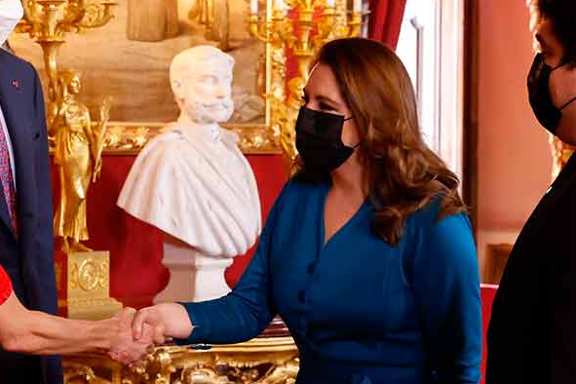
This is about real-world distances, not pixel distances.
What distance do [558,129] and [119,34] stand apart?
2927 millimetres

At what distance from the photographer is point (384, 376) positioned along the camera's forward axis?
8.80ft

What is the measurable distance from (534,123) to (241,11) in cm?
264

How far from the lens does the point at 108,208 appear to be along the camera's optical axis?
5003 mm

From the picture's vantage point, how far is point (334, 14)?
4.84 meters

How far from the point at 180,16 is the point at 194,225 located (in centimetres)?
101

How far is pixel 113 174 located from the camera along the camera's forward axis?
4999mm

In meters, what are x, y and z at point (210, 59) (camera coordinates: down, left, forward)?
(-0.46, 0.27, 4.57)

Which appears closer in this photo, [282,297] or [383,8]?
[282,297]

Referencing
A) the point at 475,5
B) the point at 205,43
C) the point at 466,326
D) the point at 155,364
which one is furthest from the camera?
the point at 475,5

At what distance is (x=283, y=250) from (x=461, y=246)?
411mm

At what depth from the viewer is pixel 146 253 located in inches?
201

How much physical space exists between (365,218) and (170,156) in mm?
1831

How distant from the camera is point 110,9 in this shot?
15.5 ft

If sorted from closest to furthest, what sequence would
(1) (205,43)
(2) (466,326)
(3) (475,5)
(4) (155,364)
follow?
(2) (466,326), (4) (155,364), (1) (205,43), (3) (475,5)

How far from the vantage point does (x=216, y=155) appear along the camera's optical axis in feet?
15.0

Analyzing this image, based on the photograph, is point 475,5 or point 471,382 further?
point 475,5

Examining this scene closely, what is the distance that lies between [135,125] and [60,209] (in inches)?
26.8

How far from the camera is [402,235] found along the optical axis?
8.79ft

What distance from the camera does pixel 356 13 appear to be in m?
4.98

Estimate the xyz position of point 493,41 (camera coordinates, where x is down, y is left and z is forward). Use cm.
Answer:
(-86, -117, 750)

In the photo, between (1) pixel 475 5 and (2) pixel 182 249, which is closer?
(2) pixel 182 249

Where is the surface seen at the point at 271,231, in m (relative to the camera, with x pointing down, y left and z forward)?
(0.09, 0.04, 2.93)
